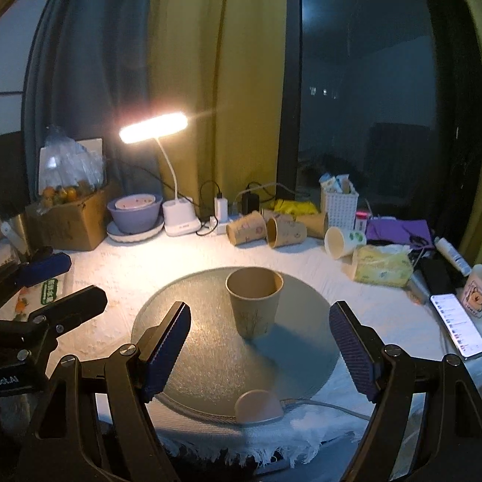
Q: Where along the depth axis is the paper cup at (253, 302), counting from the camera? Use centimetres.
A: 25.6 centimetres
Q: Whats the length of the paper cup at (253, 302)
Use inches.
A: 3.6 inches
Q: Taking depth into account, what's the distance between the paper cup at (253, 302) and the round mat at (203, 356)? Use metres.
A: 0.104 metres
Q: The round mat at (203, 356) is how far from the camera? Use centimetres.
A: 26.4 centimetres
